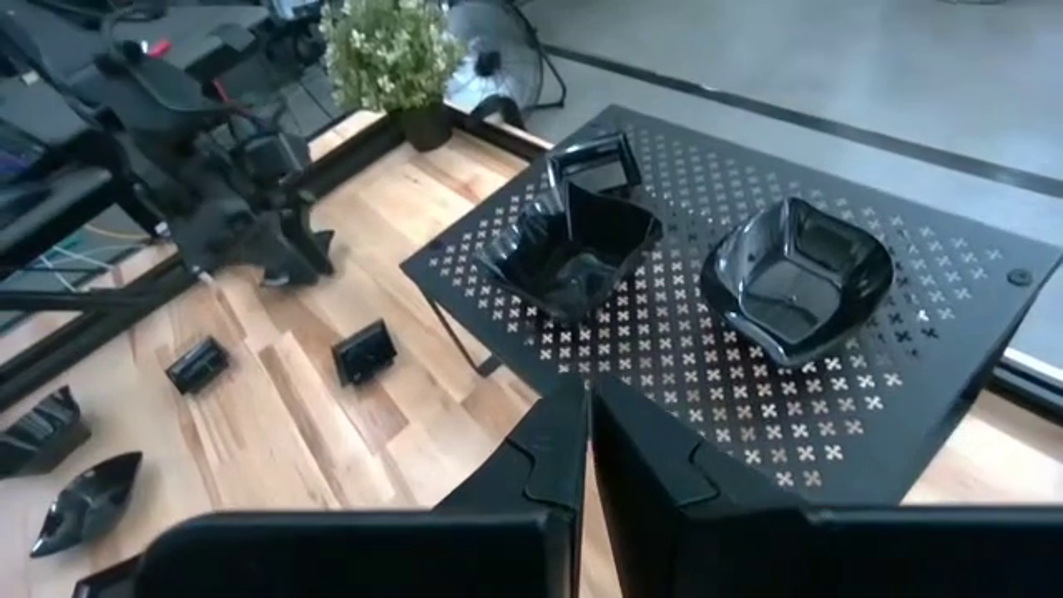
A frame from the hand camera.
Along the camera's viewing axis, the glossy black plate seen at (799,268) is 28.5 cm out.
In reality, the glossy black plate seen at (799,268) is 7.7 cm wide.
